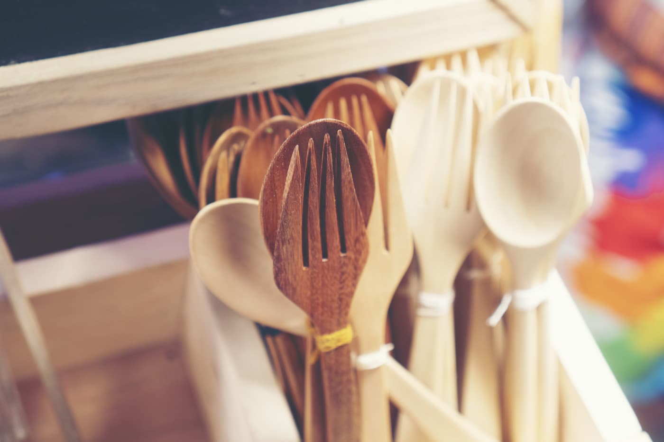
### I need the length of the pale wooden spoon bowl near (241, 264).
0.063 m

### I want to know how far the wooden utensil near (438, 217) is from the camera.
0.332 m

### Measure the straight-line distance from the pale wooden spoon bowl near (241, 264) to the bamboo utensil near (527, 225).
0.119 m

